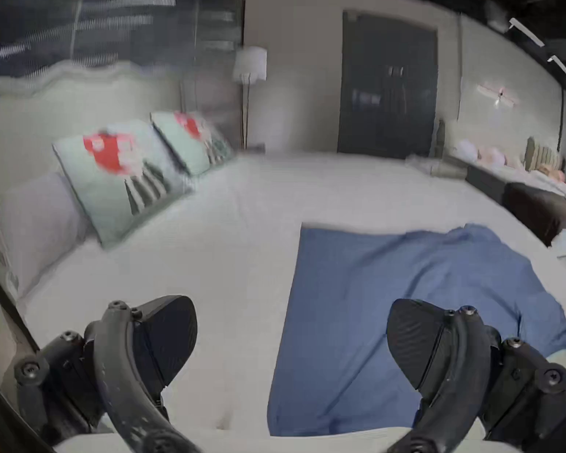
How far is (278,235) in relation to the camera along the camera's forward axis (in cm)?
51.2

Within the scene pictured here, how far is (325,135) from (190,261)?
271.8cm

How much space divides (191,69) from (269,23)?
1654 mm

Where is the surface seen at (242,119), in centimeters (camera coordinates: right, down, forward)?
(-57.8, -146.6, 258.8)

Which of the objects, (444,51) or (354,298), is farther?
(444,51)

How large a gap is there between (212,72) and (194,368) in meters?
2.346

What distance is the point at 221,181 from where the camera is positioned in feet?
2.811

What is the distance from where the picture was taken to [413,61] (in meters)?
1.834

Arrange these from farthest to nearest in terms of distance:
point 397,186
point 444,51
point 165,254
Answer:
point 444,51 → point 397,186 → point 165,254

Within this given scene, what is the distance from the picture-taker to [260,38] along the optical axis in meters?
2.045

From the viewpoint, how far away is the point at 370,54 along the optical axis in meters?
1.946

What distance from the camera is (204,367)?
0.236m

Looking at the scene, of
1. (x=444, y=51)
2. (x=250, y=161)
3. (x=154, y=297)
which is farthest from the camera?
(x=444, y=51)

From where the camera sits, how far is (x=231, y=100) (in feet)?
7.213

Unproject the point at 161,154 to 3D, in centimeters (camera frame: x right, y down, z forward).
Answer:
(-46.5, -26.0, 66.8)

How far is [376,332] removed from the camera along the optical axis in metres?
0.275

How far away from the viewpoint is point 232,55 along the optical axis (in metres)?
1.957

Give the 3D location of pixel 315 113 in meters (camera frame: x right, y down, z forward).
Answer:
(0.436, -1.536, 2.512)

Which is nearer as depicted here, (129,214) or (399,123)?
(129,214)

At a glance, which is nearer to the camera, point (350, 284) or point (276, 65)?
point (350, 284)

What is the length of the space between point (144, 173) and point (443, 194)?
118.7 cm

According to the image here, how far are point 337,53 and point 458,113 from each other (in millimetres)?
2042

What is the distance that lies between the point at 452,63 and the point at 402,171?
2777 millimetres
